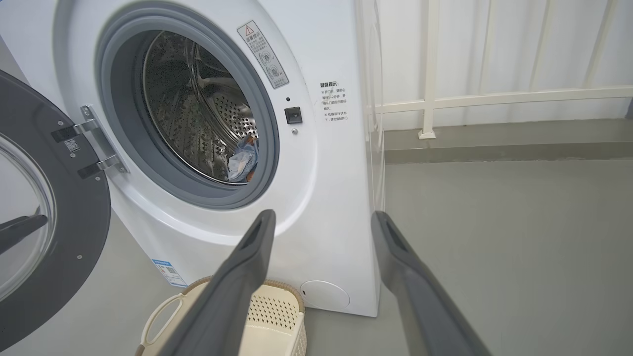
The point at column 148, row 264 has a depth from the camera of 0.79 metres.
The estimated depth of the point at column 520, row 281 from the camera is 0.52 metres.
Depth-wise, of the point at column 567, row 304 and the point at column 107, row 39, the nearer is the point at column 107, row 39.
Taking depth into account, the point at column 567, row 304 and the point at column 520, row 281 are 0.08 metres apart.
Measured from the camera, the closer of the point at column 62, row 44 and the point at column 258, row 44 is the point at column 258, row 44.
